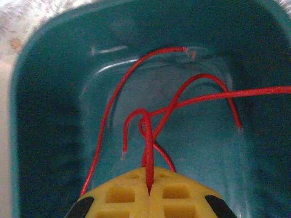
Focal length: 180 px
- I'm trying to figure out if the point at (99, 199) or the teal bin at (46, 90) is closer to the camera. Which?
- the point at (99, 199)
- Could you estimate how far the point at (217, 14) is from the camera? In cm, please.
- 10.7 centimetres
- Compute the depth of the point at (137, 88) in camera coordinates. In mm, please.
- 159 millimetres
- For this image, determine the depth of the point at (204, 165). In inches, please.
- 5.6 inches
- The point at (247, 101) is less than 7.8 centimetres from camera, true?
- no
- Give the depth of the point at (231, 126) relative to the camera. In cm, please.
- 14.1 centimetres
